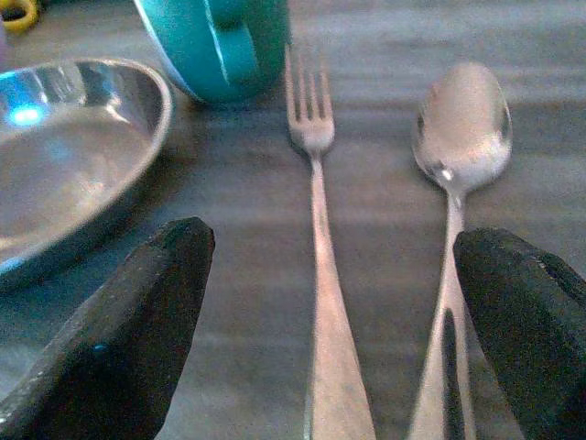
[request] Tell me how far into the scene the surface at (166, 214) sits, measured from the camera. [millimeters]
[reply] 152 mm
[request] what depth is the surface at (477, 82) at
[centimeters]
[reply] 15.5 cm
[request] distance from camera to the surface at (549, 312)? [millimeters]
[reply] 62 mm
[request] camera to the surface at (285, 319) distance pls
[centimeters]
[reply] 11.6 cm
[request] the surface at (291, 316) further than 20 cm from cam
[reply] nope
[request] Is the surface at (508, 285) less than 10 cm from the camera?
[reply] yep
